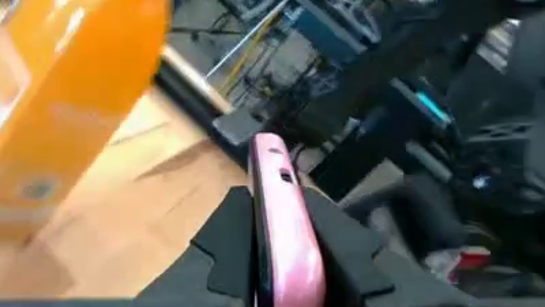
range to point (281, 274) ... 2.8 inches
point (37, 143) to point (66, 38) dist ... 2.5 inches
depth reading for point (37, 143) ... 9.3 inches
